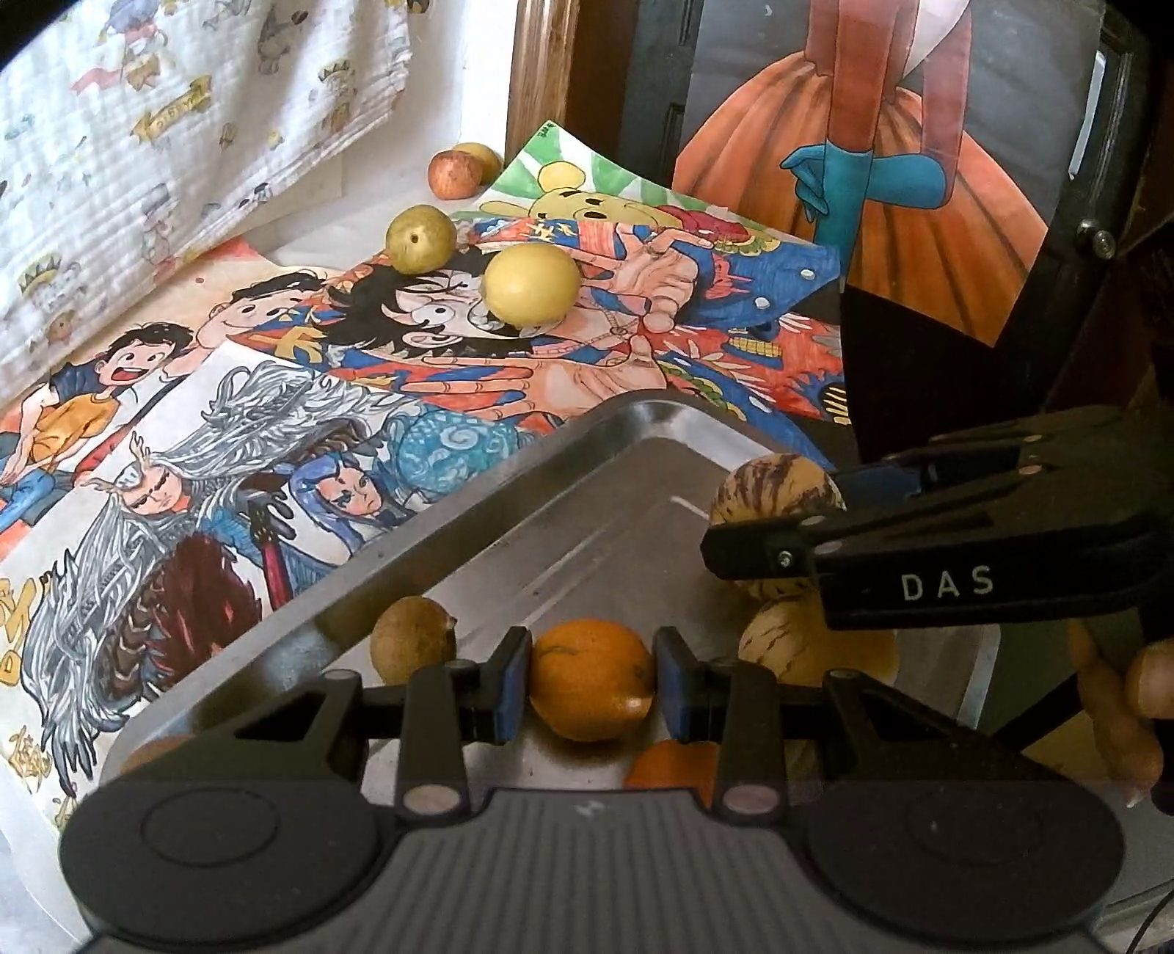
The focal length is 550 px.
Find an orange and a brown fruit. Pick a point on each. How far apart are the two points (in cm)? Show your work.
Orange: pixel (587, 657), depth ≈ 14.0 cm
Brown fruit: pixel (412, 638), depth ≈ 14.8 cm
Difference in the image plane ≈ 5.1 cm
Depth difference = 14.8 - 14.0 = 0.8 cm
Distance = √(difference in the image plane² + depth difference²) = √(5.1² + 0.8²) = 5.2 cm
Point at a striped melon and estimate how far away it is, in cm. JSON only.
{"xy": [771, 481], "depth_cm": 17.2}
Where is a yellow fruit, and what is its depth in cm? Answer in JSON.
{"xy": [481, 153], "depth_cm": 54.7}
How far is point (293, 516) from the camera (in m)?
0.197
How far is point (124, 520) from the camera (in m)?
0.178
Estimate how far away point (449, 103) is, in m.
0.524
